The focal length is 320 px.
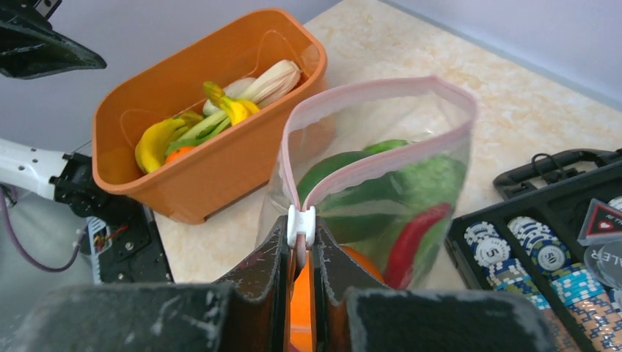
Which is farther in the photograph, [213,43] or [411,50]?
[411,50]

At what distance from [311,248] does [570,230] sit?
0.390 metres

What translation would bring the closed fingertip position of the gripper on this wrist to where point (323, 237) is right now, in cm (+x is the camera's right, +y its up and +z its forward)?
(0.8, -0.1, -3.5)

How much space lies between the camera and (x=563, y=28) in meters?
0.494

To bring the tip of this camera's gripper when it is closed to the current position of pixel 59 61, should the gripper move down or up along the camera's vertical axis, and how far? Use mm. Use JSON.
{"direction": "up", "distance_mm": 110}

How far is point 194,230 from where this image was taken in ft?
1.840

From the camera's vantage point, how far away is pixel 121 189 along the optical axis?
41.6 cm

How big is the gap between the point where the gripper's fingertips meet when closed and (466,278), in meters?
0.306

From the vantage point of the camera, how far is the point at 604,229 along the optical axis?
1.113ft

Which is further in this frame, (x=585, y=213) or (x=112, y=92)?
(x=112, y=92)

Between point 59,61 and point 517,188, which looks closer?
point 59,61

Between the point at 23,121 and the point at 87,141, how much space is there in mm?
128

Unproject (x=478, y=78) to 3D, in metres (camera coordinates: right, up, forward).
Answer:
(0.305, 0.182, 0.573)

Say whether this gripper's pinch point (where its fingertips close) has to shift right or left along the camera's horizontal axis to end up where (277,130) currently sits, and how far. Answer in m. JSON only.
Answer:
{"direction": "left", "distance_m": 0.045}

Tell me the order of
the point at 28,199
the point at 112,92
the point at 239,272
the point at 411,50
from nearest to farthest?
the point at 239,272, the point at 112,92, the point at 411,50, the point at 28,199

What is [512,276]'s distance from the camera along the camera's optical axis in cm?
32.7

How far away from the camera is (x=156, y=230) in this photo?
589 millimetres

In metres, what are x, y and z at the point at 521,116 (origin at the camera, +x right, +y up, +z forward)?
(0.339, 0.100, 0.506)

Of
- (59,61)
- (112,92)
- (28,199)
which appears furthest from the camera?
(28,199)

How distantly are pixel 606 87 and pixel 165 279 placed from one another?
0.764 metres

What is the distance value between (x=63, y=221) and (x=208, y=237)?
36.7 cm

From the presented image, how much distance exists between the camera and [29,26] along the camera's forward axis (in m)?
0.216

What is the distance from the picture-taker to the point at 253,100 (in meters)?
0.614

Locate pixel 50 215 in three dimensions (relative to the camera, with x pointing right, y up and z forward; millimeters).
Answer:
(-571, -81, 686)

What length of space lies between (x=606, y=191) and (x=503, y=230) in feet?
0.427

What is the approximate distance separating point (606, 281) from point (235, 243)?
0.467 m

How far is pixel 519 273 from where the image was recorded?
327 millimetres
